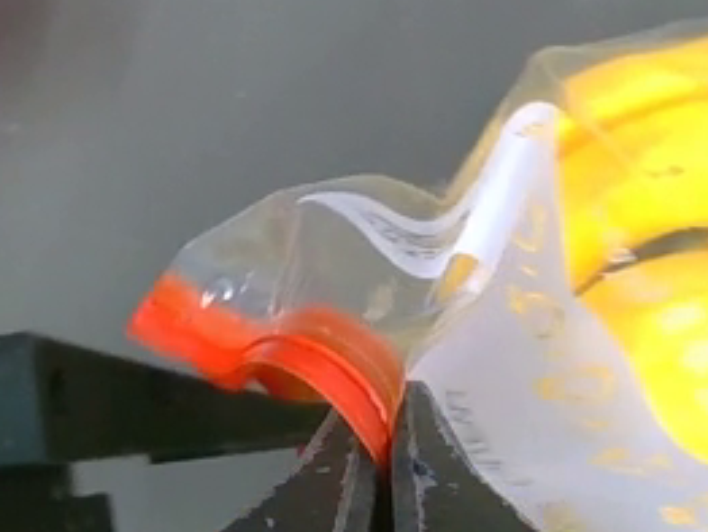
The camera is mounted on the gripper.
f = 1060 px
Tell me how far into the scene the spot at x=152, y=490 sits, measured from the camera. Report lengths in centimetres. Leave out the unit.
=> 35.3
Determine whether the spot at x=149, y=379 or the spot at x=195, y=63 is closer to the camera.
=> spot at x=149, y=379
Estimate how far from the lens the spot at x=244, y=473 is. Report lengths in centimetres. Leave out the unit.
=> 34.4
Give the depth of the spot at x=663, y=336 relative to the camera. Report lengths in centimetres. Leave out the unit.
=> 23.3
